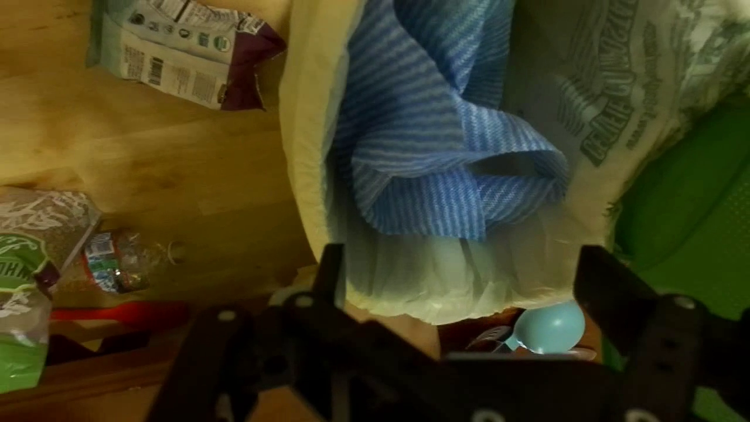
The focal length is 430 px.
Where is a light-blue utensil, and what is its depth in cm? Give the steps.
Position in the image: (550, 328)
Edges: (514, 337), (585, 322)
Apparent span = sqrt((585 - 514)**2 + (337 - 322)**2) = 73 px
Actual span ~ 6.9 cm
Depth = focal length * actual span / apparent span = 430 * 6.9 / 73 = 40.6 cm
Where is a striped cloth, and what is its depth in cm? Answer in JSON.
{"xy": [410, 134], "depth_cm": 23.0}
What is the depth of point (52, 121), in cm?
39.6
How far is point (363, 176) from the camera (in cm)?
26.2
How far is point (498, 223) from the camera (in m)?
0.311
